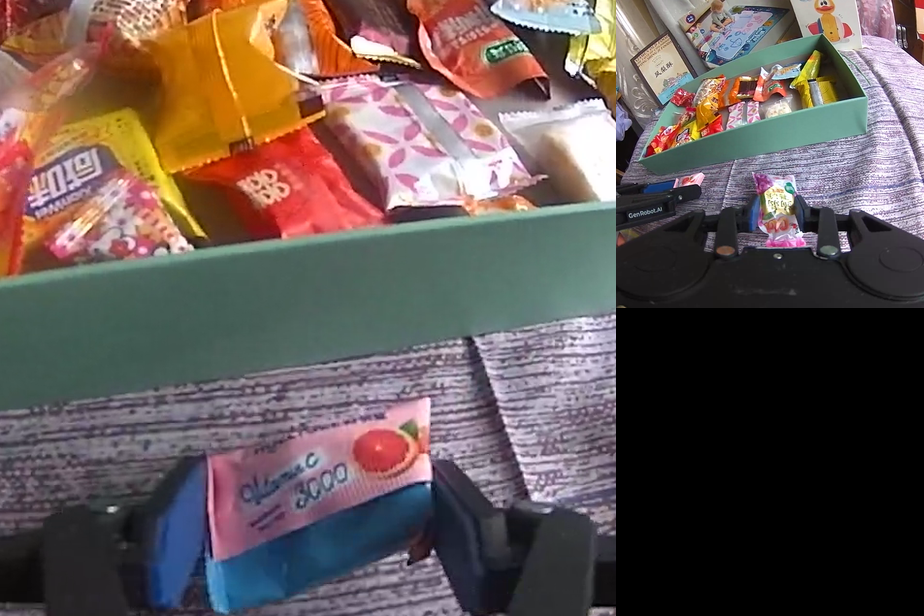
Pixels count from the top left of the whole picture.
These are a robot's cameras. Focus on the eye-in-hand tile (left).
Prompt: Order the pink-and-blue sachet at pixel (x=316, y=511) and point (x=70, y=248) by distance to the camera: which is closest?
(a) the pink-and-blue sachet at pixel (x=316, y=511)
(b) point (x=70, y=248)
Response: a

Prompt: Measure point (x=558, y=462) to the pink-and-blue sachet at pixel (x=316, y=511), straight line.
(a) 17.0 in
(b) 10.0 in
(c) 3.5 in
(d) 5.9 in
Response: c

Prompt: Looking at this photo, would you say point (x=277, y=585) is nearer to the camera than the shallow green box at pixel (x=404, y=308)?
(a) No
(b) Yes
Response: b

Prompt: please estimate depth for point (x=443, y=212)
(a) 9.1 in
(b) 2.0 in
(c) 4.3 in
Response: a

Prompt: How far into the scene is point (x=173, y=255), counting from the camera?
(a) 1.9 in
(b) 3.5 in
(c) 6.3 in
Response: c

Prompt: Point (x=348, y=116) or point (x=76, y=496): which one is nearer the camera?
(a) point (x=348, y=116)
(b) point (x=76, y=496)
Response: b

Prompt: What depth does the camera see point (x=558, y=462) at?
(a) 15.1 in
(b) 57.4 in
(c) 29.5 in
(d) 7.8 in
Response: d

